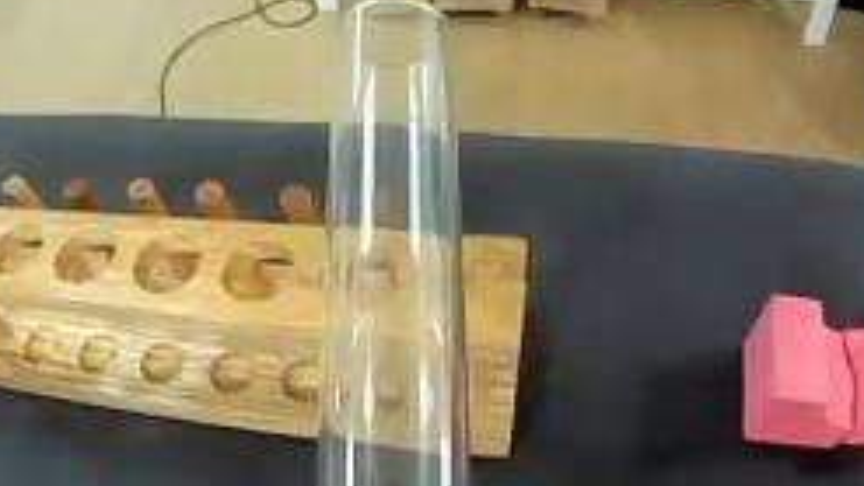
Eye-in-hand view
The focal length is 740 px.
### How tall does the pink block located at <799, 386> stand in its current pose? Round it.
4 centimetres

